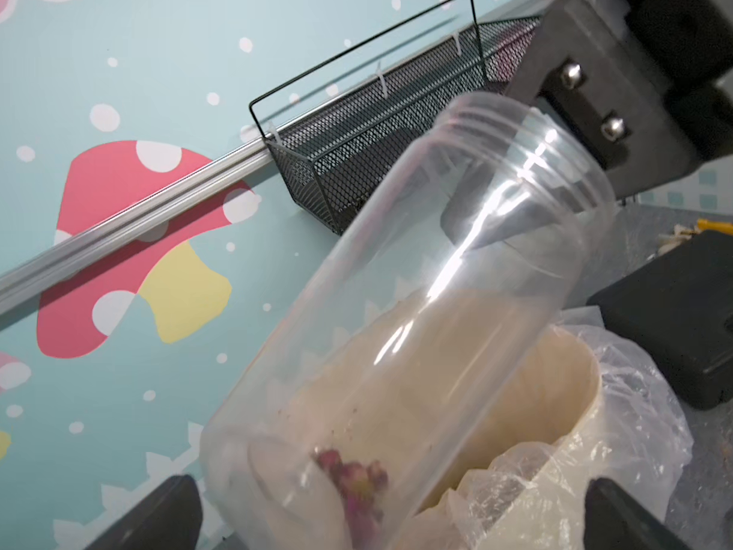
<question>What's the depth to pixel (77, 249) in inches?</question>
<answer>17.9 inches.</answer>
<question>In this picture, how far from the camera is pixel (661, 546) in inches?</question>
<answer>2.7 inches.</answer>
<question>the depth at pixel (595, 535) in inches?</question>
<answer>3.4 inches.</answer>
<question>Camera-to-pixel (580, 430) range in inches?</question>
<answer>8.3 inches.</answer>
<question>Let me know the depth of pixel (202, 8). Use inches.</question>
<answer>19.2 inches.</answer>
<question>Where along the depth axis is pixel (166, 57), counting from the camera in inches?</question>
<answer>19.0 inches.</answer>
